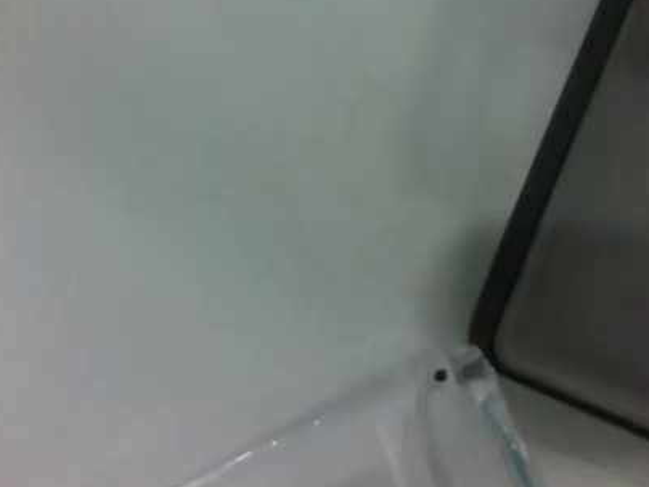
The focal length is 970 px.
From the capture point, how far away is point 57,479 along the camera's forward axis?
0.667 feet

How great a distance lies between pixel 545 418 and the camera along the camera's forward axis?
219mm

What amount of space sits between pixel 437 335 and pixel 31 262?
8.8cm

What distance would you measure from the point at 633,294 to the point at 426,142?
5.5 cm

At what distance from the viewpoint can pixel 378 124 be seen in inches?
8.43

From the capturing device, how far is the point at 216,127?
0.683ft

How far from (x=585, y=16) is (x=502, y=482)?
0.11m

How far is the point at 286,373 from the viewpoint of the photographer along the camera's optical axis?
21.1 cm

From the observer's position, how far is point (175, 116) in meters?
0.21

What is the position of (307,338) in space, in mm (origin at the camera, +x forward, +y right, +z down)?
(212, -4, 21)

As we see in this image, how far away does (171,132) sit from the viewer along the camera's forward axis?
0.21 meters

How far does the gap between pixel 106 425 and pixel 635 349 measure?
0.11m

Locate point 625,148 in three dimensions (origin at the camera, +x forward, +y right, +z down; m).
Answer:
(0.211, 0.066, -0.021)

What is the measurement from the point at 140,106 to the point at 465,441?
101mm

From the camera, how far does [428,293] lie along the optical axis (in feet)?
0.71

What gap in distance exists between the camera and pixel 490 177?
0.22m

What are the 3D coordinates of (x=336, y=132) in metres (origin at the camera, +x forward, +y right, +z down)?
(0.212, 0.003, -0.024)
